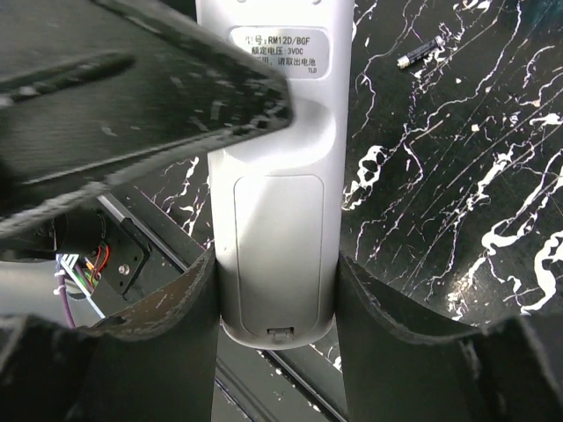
Prompt: Please report the distance between the lens and the point at x=225, y=298. A rough figure will do. Reply in plain English.
Response: That's 12 centimetres.

Prompt: Find the depth of the point at x=48, y=134. A rough figure will do. Reply in plain English.
Response: Roughly 7 centimetres.

Prompt: Camera-wise, the point at x=451, y=222 or the point at x=80, y=162, which is closer? Reply in plain English.
Response: I'd say the point at x=80, y=162.

Prompt: How far does the point at x=255, y=179 sit from the point at x=542, y=71? A rough figure will do. Reply in plain English.
Response: Best guess: 32 centimetres.

Prompt: Depth reading at the point at x=255, y=179? A rough figure will do. Reply in plain English.
Response: Close to 10 centimetres.

Prompt: How far back from the point at x=212, y=40 is the point at x=542, y=71 along the optical axis? A rough figure will do. Reply in plain English.
Response: Roughly 22 centimetres farther from the camera.

Prompt: Please determine how far apart the point at x=225, y=298 and the point at x=451, y=222 are. A rough figure will do. Reply in plain English.
Response: approx 25 centimetres

